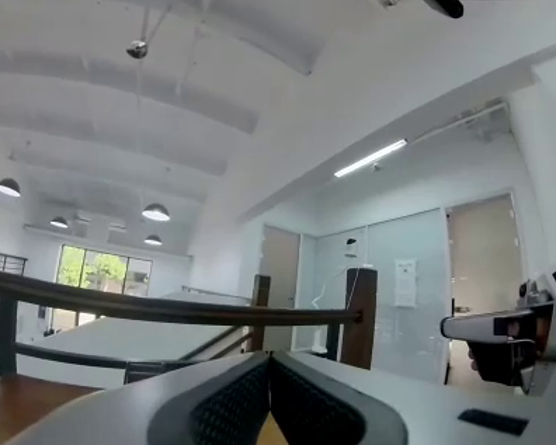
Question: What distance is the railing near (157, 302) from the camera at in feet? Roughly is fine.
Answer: approximately 2 ft

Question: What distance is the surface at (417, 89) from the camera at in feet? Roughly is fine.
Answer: approximately 4 ft

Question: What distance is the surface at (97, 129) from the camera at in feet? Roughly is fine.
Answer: approximately 10 ft

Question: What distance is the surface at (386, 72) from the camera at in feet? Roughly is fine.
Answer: approximately 4 ft

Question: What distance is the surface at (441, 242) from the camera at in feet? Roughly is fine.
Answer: approximately 8 ft

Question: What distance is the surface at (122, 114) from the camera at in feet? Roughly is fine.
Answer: approximately 10 ft

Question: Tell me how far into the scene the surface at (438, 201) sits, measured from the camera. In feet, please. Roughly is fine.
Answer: approximately 9 ft

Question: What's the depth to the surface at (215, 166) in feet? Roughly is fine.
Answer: approximately 14 ft

